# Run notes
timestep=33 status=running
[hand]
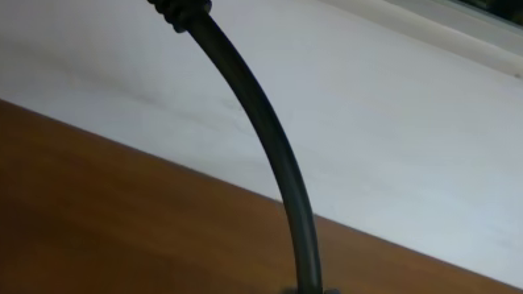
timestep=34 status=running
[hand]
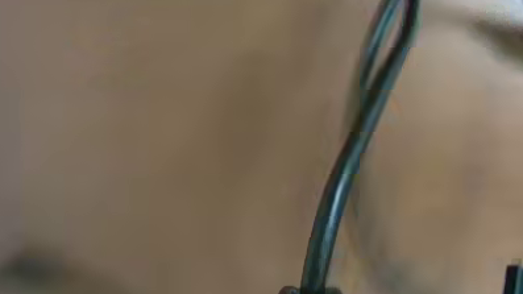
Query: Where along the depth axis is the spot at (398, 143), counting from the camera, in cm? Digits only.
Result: 23.6
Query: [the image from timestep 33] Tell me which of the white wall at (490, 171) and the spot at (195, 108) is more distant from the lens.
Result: spot at (195, 108)
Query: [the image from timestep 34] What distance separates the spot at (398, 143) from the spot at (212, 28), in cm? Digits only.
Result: 12.4
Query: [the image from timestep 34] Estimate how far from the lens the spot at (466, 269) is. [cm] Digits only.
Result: 23.5
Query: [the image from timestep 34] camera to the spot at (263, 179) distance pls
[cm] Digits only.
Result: 25.3
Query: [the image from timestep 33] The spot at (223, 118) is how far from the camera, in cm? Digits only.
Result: 61.0
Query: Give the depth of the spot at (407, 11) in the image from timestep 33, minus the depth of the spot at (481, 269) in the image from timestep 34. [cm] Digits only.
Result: 18.1
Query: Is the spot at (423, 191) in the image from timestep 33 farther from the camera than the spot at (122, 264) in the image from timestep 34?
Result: yes
